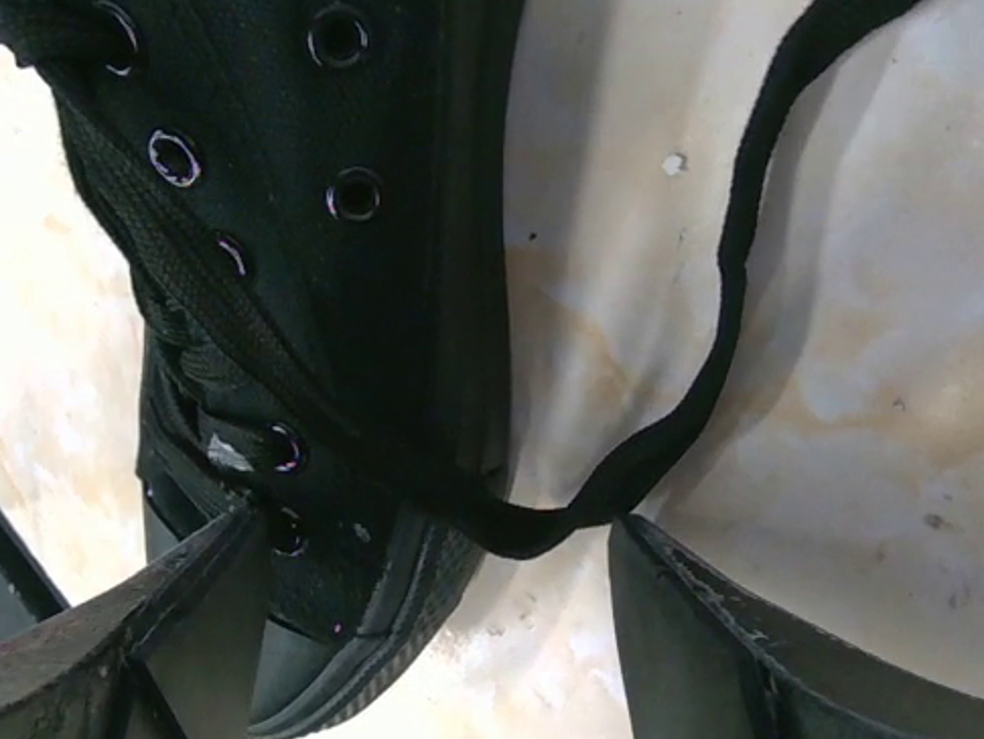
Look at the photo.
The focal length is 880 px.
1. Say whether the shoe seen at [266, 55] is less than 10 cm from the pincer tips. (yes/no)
Yes.
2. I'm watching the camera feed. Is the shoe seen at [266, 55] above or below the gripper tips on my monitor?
Above.
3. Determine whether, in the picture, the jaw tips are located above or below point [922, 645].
Above.
